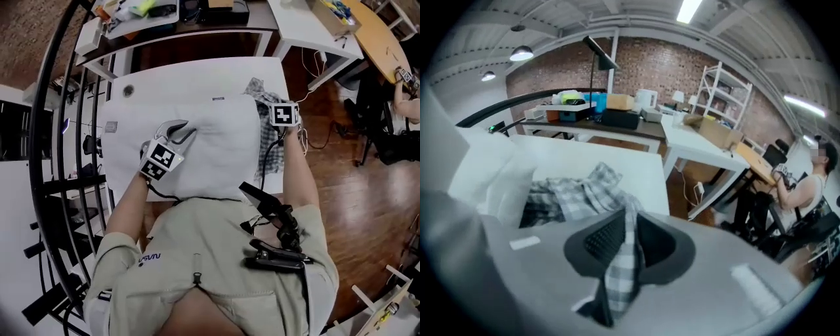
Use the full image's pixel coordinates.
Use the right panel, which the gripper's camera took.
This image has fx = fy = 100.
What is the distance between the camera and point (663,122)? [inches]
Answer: 27.6
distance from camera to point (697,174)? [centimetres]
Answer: 146.3
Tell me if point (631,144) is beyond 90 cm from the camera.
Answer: Yes.
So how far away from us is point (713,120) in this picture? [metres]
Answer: 0.508
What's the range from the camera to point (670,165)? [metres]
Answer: 0.501
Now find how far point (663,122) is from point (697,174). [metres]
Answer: 1.241
